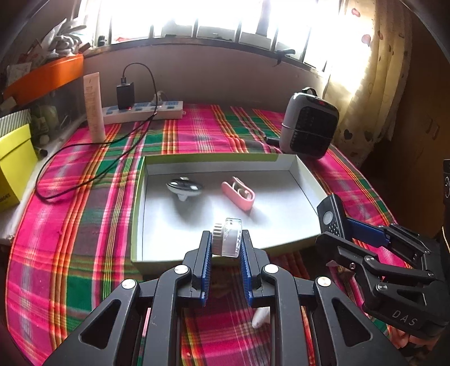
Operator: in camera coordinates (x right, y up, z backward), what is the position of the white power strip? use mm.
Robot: (-195, 191, -351)
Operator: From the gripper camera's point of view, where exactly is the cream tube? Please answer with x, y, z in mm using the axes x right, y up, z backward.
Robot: (-245, 157, -229)
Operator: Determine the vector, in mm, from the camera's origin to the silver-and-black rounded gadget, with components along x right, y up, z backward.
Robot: (-47, 4, -200)
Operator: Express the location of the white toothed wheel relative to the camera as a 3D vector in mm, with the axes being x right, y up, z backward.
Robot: (2, -29, -107)
